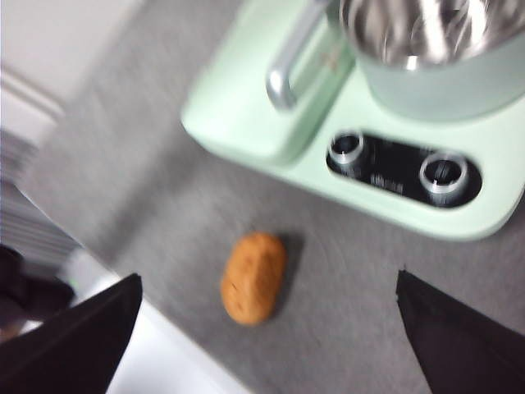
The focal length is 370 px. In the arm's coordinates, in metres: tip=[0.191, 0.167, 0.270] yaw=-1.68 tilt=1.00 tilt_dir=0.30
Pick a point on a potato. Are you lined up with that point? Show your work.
Potato: at (254, 271)
Where the gripper would land, going straight down: (423, 359)
Gap right in the image: about -0.128 m
Gap up in the image: about 0.076 m
Image right, in the arm's axes = (cos(yaw), sin(yaw)) = (cos(-1.68), sin(-1.68)) = (-0.109, -0.994)
Image up, in the arm's axes = (-sin(yaw), cos(yaw)) = (0.994, -0.109)
Move = gap right * image right + gap up * image up = -0.128 * (-0.109, -0.994) + 0.076 * (0.994, -0.109) = (0.089, 0.119) m
New position = tip + move = (0.191, 0.167) + (0.089, 0.119) = (0.280, 0.286) m
Length of the move = sqrt(0.089^2 + 0.119^2) = 0.149 m
Lined up (within 0.02 m)? 0.149 >= 0.02, so no
